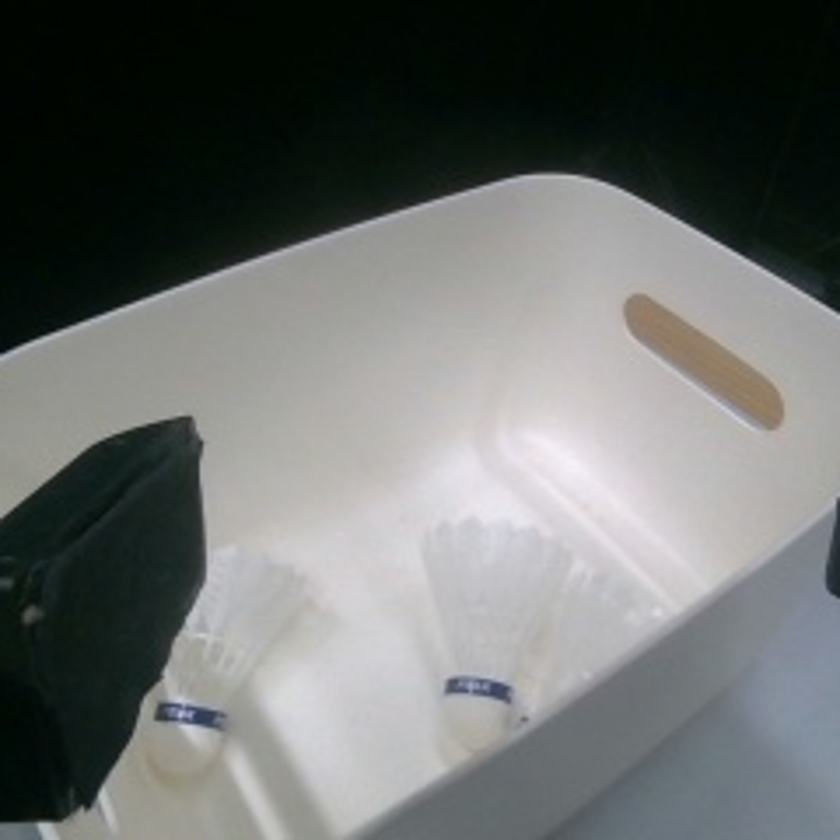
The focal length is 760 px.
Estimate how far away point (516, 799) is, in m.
0.193
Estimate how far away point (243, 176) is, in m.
1.217
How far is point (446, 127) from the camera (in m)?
1.354
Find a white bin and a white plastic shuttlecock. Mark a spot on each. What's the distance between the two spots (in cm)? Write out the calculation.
White bin: at (411, 372), depth ~ 34.6 cm
White plastic shuttlecock: at (246, 603), depth ~ 33.2 cm
Difference in the image plane ~ 12.4 cm
Depth difference = 34.6 - 33.2 = 1.4 cm
Straight-line distance = sqrt(difference in the image plane**2 + depth difference**2) = sqrt(12.4**2 + 1.4**2) = 12.5 cm
